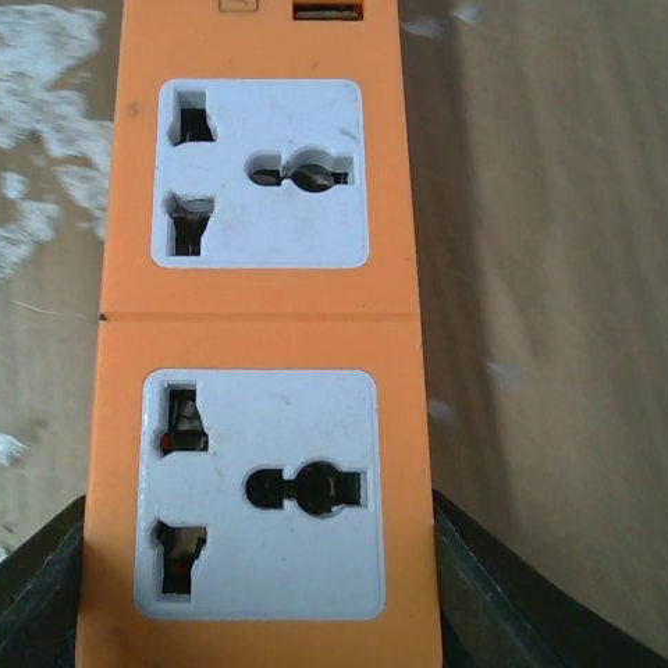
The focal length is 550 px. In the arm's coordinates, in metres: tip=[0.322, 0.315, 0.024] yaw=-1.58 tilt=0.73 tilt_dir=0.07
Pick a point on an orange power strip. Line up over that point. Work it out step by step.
Orange power strip: at (258, 529)
Where the gripper would land: (258, 523)
Offset right in the picture ≈ 0.002 m
Offset up in the picture ≈ 0.000 m
Picture right, in the arm's axes = (cos(yaw), sin(yaw)) = (cos(-1.58), sin(-1.58)) = (-0.009, -1.000)
Picture up, in the arm's axes = (-sin(yaw), cos(yaw)) = (1.000, -0.009)
Move = offset right × picture right + offset up × picture up = 0.002 × (-0.009, -1.000) + 0.000 × (1.000, -0.009) = (0.000, -0.002) m
New position = tip + move = (0.322, 0.315) + (0.000, -0.002) = (0.322, 0.313) m
Distance to move = √(0.000² + (-0.002)²) = 0.002 m
Lined up to begin with (within 0.02 m)? 0.002 < 0.02, so yes
